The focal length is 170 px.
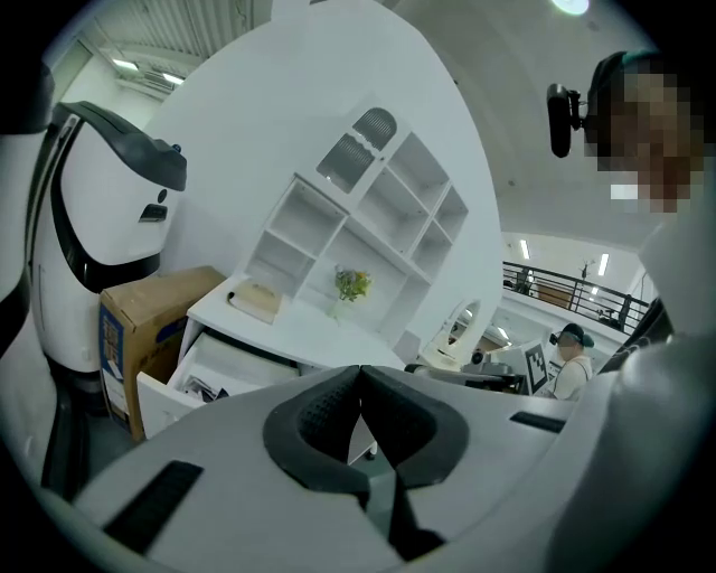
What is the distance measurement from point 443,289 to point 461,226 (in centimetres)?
64.6

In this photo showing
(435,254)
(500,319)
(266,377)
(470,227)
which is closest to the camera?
(266,377)

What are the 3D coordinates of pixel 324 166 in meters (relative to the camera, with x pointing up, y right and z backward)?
(0.534, -0.149, -0.657)

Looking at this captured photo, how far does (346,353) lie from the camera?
668 mm

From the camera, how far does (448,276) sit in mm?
1516

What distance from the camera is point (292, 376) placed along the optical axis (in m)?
0.545

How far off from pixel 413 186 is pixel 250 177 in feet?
3.575

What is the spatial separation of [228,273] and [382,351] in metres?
1.008

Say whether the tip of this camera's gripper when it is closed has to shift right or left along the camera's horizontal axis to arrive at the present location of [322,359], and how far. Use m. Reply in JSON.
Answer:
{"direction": "left", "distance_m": 0.123}

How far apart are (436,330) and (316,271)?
1402 millimetres

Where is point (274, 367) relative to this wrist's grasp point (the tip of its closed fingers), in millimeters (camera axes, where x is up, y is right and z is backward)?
(-235, -300, -410)

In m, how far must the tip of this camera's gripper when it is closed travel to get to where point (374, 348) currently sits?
0.882

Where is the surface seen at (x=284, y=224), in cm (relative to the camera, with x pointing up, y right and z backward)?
(34.5, -41.5, -87.9)

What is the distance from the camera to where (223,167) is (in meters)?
0.678

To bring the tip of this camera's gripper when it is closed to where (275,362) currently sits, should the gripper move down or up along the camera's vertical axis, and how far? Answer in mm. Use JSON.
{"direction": "down", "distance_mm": 218}

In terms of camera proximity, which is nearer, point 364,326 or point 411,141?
point 411,141

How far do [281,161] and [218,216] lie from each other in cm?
47.3

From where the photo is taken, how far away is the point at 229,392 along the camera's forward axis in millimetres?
388

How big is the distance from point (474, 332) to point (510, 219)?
4211 mm

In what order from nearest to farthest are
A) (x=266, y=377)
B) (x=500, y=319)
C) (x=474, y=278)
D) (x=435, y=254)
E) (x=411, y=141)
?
(x=266, y=377) < (x=411, y=141) < (x=435, y=254) < (x=474, y=278) < (x=500, y=319)

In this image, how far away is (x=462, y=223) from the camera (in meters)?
1.099

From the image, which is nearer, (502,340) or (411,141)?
(411,141)

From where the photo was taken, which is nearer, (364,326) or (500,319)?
(364,326)

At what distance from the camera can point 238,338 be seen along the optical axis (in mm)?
371

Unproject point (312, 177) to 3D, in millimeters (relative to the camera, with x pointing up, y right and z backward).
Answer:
(472, -199, -650)

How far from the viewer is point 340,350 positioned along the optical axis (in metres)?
0.656

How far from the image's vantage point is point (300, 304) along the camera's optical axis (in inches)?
35.02
